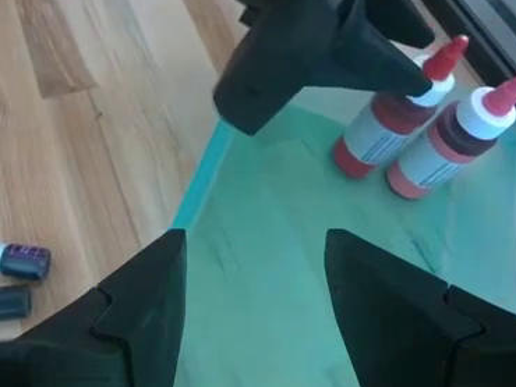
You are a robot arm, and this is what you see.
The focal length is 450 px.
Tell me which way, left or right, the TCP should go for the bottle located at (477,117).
The answer is right.
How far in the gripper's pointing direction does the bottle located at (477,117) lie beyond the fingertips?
Approximately 14.4 centimeters.
